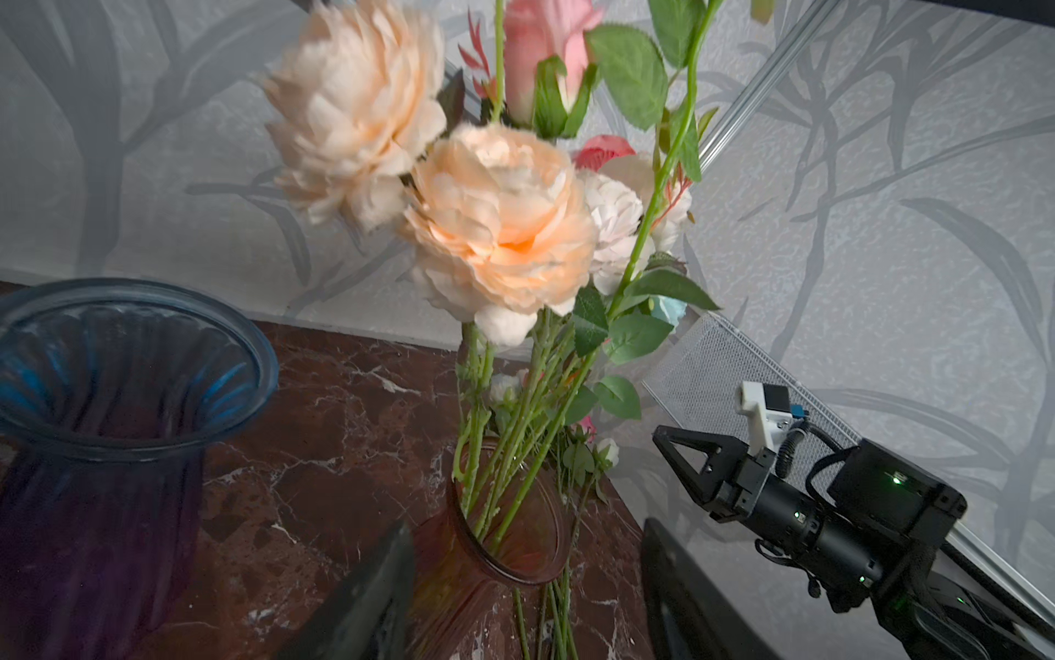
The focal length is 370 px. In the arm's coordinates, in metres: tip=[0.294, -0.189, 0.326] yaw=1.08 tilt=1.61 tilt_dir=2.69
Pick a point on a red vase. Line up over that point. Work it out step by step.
Red vase: at (463, 578)
Going straight down, the gripper lands: below the image
Gap right in the image ≈ 0.056 m
Gap up in the image ≈ 0.091 m
Image right, in the arm's axes = (cos(yaw), sin(yaw)) = (cos(1.08), sin(1.08)) = (0.471, 0.882)
Image up, in the arm's axes = (-sin(yaw), cos(yaw)) = (-0.882, 0.471)
Move = gap right × image right + gap up × image up = 0.056 × (0.471, 0.882) + 0.091 × (-0.882, 0.471) = (-0.054, 0.092) m
Goal = tip + move = (0.294, -0.189) + (-0.054, 0.092) = (0.240, -0.097) m
Distance to move = √((-0.054)² + 0.092²) = 0.107 m
Already lined up (within 0.02 m)? 0.107 ≥ 0.02, so no
